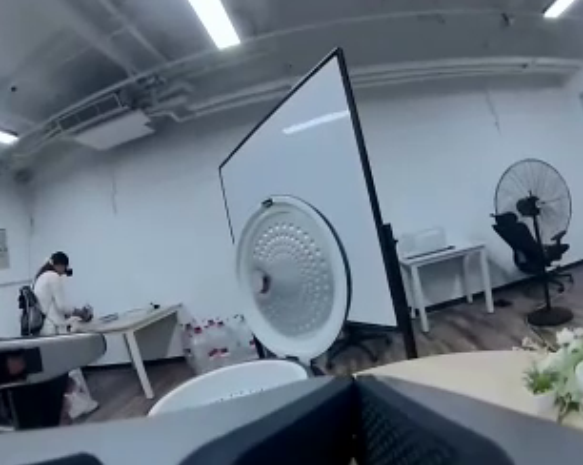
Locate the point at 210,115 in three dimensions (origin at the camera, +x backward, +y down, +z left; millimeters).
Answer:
(-3452, -1422, 1026)

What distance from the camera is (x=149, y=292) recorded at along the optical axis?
3.51 m

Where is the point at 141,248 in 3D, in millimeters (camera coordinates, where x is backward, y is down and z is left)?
(-3544, 194, 1875)

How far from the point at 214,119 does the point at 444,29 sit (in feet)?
10.15

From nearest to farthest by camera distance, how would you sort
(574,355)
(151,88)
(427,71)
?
(574,355), (427,71), (151,88)

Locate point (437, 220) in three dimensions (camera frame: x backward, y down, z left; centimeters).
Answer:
(-297.9, -14.8, -164.4)

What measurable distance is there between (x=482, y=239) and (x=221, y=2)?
133.76 inches

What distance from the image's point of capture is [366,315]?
88.9 cm

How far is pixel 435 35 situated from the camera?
286.3cm

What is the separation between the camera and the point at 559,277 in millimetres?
2471

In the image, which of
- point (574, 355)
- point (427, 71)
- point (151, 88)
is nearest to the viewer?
point (574, 355)

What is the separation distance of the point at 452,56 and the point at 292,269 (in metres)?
3.76

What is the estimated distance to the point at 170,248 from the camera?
3476 millimetres

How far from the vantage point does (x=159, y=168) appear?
354.0 cm

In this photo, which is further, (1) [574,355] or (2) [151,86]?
(2) [151,86]

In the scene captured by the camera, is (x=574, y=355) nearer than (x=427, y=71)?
Yes

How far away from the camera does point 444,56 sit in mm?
2842

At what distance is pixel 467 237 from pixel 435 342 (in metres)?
1.39

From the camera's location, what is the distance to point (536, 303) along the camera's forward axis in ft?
7.10

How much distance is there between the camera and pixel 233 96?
2.85 metres

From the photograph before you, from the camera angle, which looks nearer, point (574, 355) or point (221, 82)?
point (574, 355)

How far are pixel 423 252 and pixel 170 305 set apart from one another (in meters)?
2.95

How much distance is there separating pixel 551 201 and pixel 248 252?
2499 millimetres
